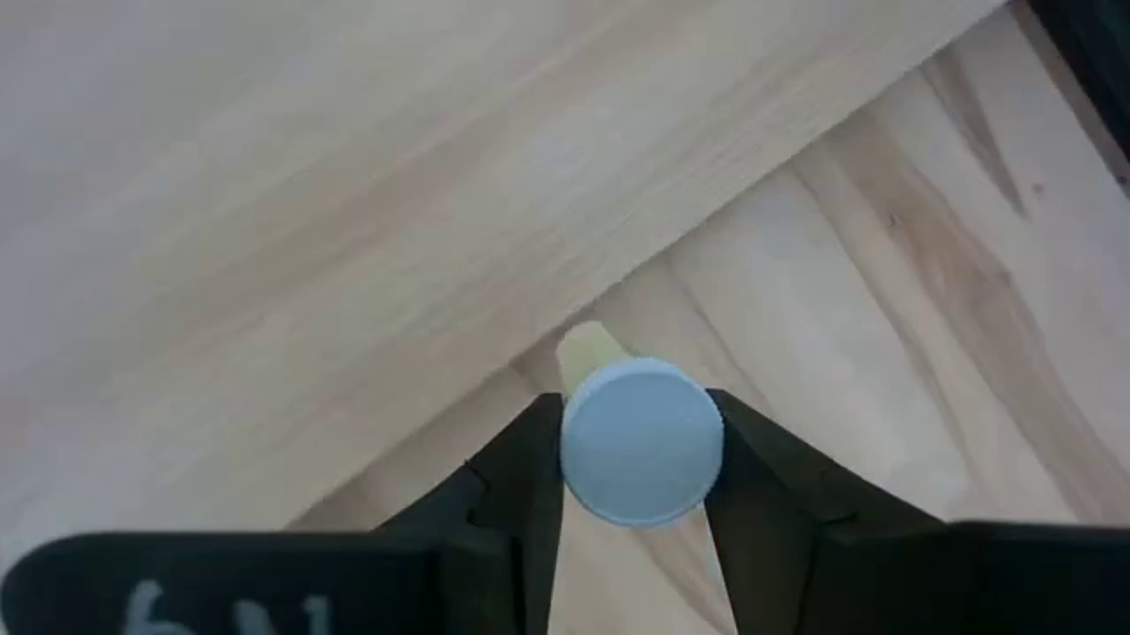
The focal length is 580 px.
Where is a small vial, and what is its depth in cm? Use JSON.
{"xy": [640, 438], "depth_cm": 9.1}
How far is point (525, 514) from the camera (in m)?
0.073
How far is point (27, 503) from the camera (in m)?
0.176
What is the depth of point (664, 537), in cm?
23.0
